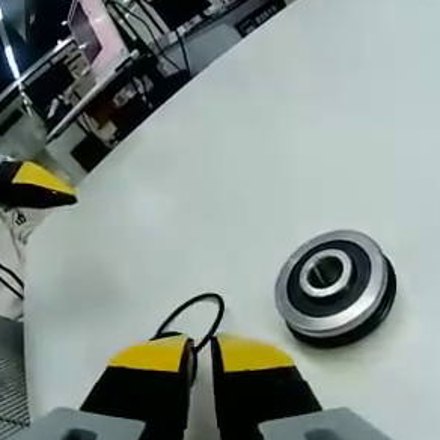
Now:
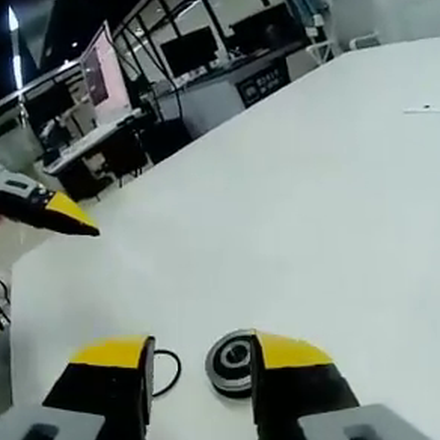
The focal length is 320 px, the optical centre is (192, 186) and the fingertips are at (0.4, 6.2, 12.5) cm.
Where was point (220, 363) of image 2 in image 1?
[299, 289]
